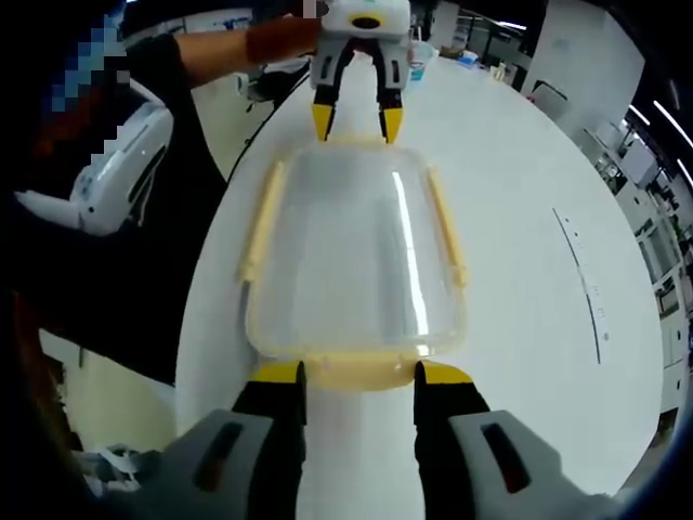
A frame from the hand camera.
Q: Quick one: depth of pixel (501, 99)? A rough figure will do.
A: I'd say 63 centimetres.
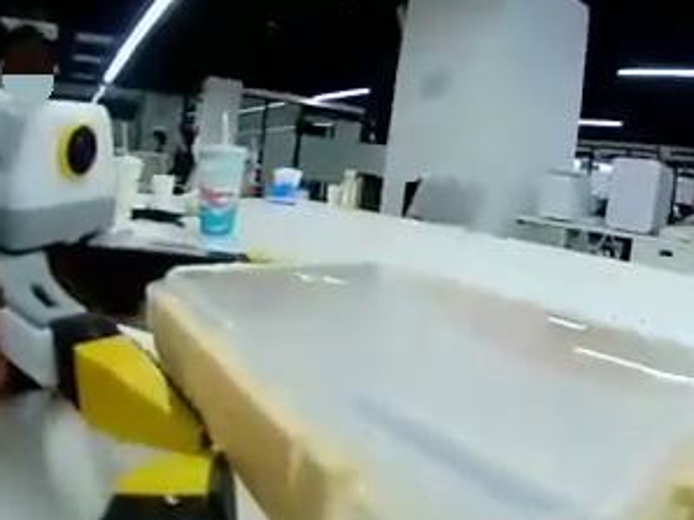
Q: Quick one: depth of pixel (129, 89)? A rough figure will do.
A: I'd say 553 centimetres.
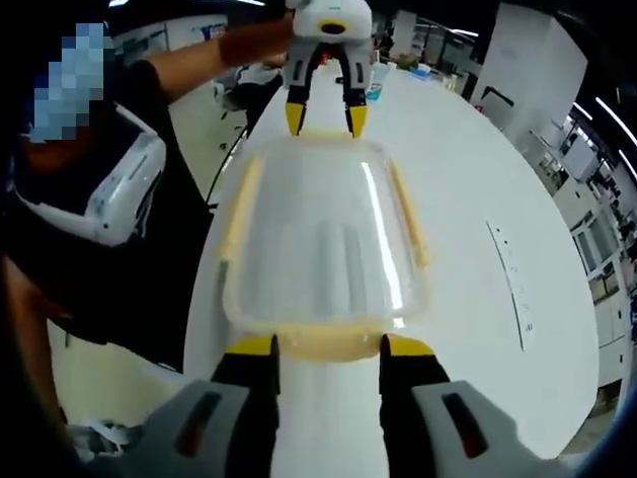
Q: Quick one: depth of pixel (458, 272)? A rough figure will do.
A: I'd say 30 centimetres.
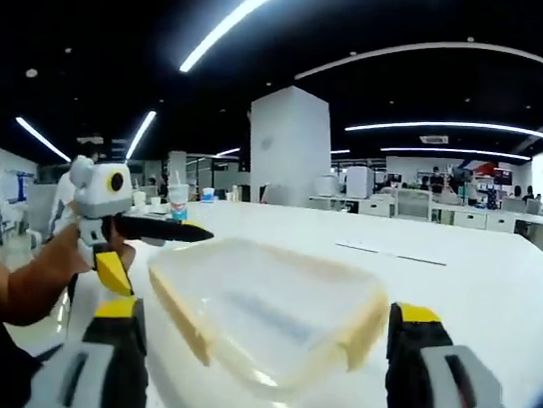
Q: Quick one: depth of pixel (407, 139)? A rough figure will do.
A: I'd say 465 centimetres.
